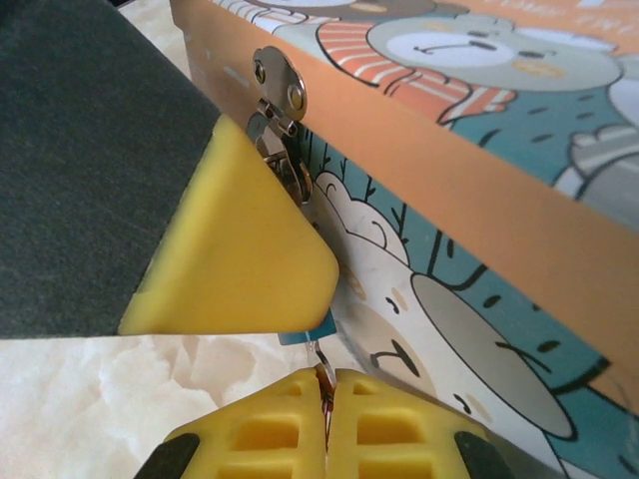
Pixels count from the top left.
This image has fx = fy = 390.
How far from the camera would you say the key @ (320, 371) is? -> About 8.9 centimeters
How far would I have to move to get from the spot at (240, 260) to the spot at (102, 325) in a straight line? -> About 2.2 centimeters
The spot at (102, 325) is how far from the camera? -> About 5.4 centimeters
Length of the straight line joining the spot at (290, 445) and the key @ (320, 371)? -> About 1.9 centimeters
